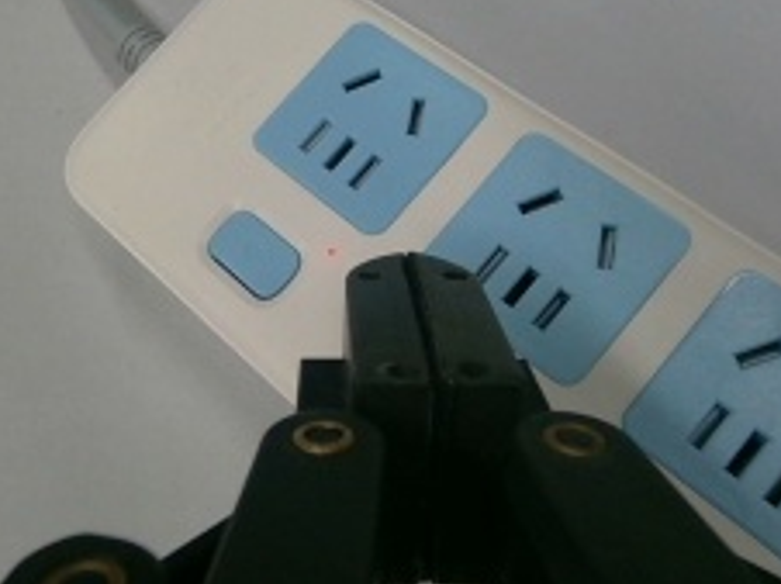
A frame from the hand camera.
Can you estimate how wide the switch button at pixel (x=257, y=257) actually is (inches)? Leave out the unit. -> 0.5
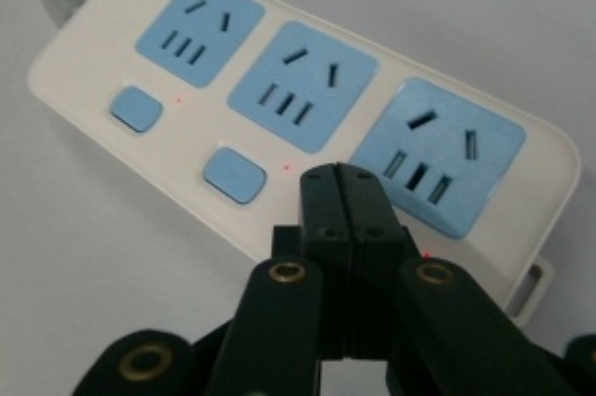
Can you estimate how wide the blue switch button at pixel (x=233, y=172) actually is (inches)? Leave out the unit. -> 0.4
